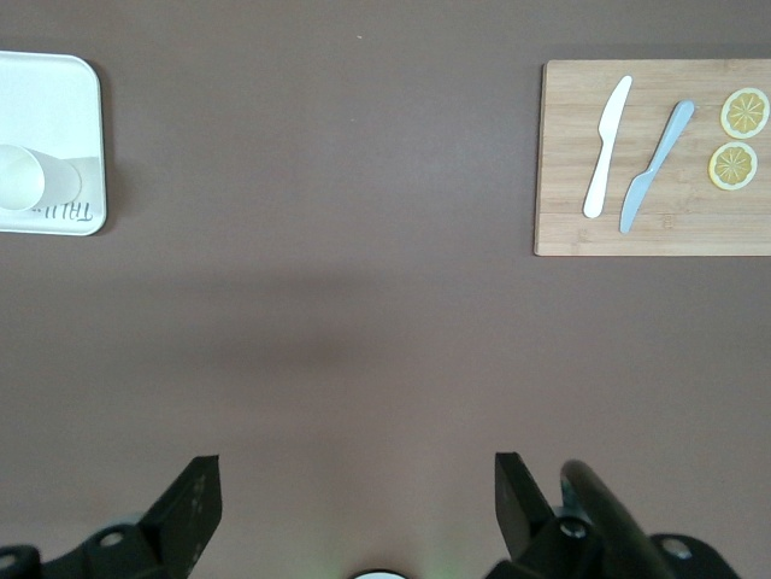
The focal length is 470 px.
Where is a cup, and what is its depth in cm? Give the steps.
Pixel: (36, 180)
Endpoints: (40, 152), (40, 206)
Apparent size = 206 - 152 = 54 px
True size ≈ 6.3 cm
Distance from the camera = focal length × true size / apparent size = 470 × 6.3 / 54 = 54.8 cm
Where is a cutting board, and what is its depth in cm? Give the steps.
Pixel: (687, 216)
Endpoints: (652, 60), (652, 255)
Apparent size = 255 - 60 = 195 px
True size ≈ 24.1 cm
Distance from the camera = focal length × true size / apparent size = 470 × 24.1 / 195 = 58.1 cm
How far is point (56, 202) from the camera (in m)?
0.582
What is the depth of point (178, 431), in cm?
66.2
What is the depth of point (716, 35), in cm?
57.1
